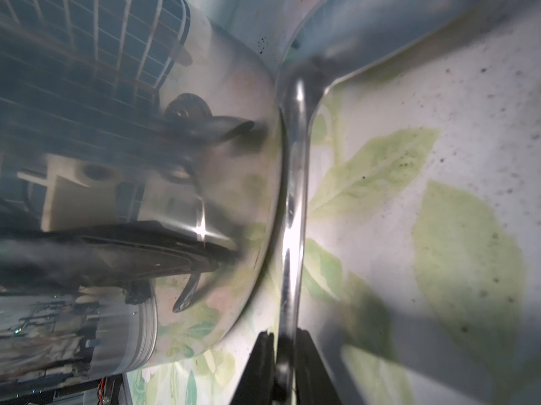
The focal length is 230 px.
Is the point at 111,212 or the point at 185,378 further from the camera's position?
the point at 185,378

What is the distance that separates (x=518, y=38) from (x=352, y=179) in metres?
0.060

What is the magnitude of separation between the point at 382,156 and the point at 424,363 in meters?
0.067

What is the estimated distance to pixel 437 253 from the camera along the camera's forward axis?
0.070 metres

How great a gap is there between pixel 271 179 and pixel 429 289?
0.252 ft

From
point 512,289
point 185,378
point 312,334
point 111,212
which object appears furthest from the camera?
point 185,378

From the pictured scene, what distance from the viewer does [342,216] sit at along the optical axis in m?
0.099

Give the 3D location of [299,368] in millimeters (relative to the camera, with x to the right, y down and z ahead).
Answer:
(10, 50, 72)

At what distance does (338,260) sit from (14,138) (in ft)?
0.364

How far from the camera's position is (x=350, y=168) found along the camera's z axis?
3.94 inches

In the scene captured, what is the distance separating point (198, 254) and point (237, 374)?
3.40 inches

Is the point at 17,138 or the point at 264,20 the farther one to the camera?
the point at 264,20

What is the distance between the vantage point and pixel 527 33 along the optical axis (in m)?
0.063

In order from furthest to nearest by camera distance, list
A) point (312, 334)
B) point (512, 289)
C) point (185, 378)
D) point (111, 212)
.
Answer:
point (185, 378), point (312, 334), point (111, 212), point (512, 289)

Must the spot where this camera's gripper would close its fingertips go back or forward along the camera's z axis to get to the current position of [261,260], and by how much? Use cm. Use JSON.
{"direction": "forward", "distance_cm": 2.7}

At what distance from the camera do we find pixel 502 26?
6.8 cm

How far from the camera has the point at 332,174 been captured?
0.351 feet

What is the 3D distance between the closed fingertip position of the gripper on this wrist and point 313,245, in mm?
41

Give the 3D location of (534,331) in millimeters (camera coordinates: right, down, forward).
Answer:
(64, 29, 52)

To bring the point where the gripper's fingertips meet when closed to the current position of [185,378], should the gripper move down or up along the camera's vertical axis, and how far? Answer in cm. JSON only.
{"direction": "down", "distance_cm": 8.4}

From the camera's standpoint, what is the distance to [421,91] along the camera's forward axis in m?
0.083

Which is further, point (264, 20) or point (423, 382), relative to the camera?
point (264, 20)

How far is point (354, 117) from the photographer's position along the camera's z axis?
10.4 centimetres

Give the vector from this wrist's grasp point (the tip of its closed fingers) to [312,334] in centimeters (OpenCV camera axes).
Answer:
(1.5, 0.1, 0.5)

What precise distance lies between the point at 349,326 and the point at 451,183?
60mm

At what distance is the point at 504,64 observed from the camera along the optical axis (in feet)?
0.216

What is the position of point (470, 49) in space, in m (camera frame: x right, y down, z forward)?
(0.065, -0.047, 0.073)
